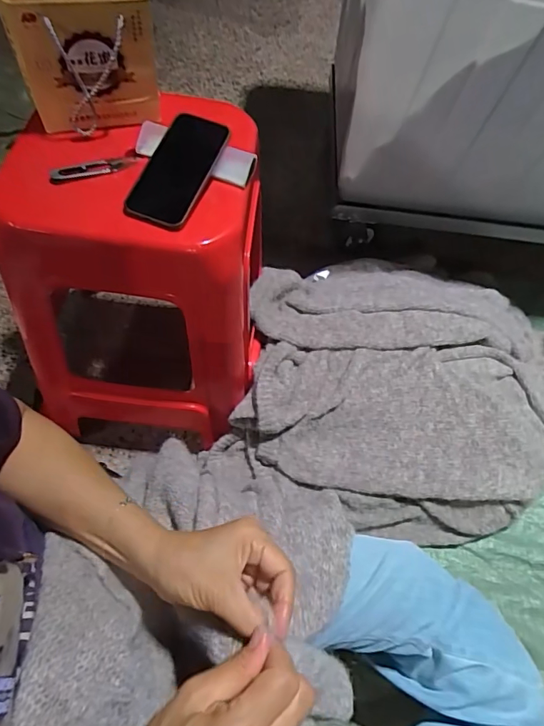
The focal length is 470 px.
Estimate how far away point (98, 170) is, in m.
0.580
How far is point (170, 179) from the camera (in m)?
0.564
